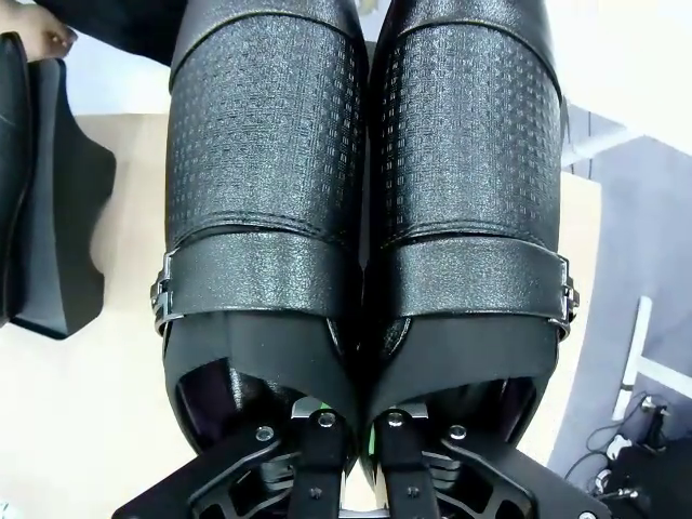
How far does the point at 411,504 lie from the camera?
0.254ft

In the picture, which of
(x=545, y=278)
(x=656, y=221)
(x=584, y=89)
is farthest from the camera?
(x=656, y=221)

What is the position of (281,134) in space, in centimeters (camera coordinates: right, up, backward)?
(-1.9, 3.9, -10.8)

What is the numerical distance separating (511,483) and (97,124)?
46.2 cm

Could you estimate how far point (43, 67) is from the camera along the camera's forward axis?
224 millimetres

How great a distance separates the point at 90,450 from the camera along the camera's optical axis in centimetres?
36.3

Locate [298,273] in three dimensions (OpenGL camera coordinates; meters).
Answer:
(-0.013, -0.002, -0.105)

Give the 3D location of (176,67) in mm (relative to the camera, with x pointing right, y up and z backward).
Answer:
(-60, 70, -116)

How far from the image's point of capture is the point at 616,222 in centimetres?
115.8

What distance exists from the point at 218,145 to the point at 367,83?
59mm

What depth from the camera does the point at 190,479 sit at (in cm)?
8.2

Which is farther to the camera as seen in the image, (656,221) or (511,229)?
(656,221)

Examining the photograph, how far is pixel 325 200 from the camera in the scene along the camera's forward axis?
0.113 metres

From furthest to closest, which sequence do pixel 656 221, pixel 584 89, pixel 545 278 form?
pixel 656 221 > pixel 584 89 > pixel 545 278

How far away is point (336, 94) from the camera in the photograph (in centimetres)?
11.6

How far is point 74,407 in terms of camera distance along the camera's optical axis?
361 mm

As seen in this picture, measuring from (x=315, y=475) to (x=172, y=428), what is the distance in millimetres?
345

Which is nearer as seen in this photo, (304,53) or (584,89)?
(304,53)

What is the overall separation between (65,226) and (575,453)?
1657 mm

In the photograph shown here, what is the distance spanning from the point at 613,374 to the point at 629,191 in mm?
682

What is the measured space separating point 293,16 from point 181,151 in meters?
0.057

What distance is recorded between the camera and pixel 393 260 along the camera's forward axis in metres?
0.113

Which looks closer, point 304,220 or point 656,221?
point 304,220
